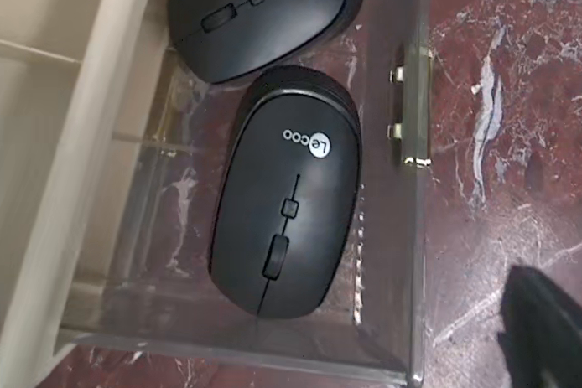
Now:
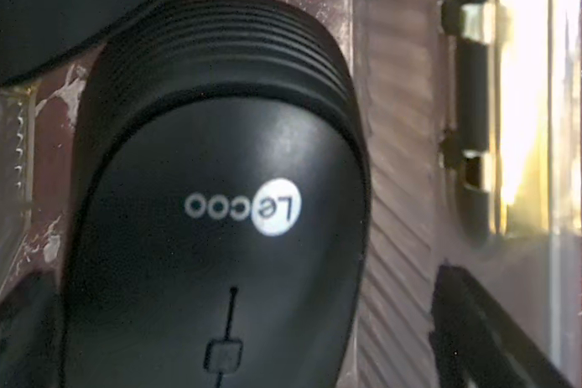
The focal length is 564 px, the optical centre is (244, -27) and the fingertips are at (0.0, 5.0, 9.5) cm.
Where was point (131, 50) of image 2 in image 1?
[266, 78]
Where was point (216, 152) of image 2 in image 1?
[297, 115]
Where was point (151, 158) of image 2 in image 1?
[270, 113]
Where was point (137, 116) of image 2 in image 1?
[267, 98]
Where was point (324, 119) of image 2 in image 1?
[345, 110]
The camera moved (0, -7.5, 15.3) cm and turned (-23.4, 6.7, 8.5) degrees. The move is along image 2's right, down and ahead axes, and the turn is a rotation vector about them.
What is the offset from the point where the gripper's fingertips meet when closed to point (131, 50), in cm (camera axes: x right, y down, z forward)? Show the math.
Same point in image 1: (266, 78)
Lens distortion: small
Corrected for the turn = (266, 78) rotated by (23.4, -6.7, -8.5) degrees = (197, -155)
Shift in y = -155 − 50 = -205 px
Pixels from centre = -155 − (-27) = -128 px
Depth = (focal length × move down − pixels from centre × move ahead) ÷ shift = (564 × (-7.5) − (-128) × 15.3) ÷ (-205) = (-4230 − (-1958.4)) ÷ (-205) = -2271.6 ÷ (-205) = 11.1 cm
Right of the camera = (x − centre x) × depth ÷ focal length = (131 − 244) × 11.1 ÷ 564 = -2.2 cm
Down from the camera = (y − centre y) × depth ÷ focal length = (50 − (-27)) × 11.1 ÷ 564 = 1.5 cm
Offset = (right, down, depth) − fingertips = (-2.2, 1.5, 11.1) − (0.0, 5.0, 9.5) = (-2.2, -3.5, 1.6) cm
Would the fingertips close on that exact spot? no
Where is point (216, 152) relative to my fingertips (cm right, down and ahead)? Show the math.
Same point in image 1: (297, 115)
Lens distortion: small
Corrected for the turn = (297, 115) rotated by (23.4, -6.7, -8.5) degrees = (233, -123)
Shift in y = -123 − 152 = -275 px
Pixels from centre = -123 − (-27) = -96 px
Depth = (focal length × move down − pixels from centre × move ahead) ÷ shift = (564 × (-7.5) − (-96) × 15.3) ÷ (-275) = (-4230 − (-1468.8)) ÷ (-275) = -2761.2 ÷ (-275) = 10.0 cm
Right of the camera ≈ -0.5 cm
Down from the camera ≈ 3.0 cm
Offset = (right, down, depth) − fingertips = (-0.5, 3.0, 10.0) − (0.0, 5.0, 9.5) = (-0.5, -2.0, 0.5) cm
Would the fingertips close on that exact spot? maybe
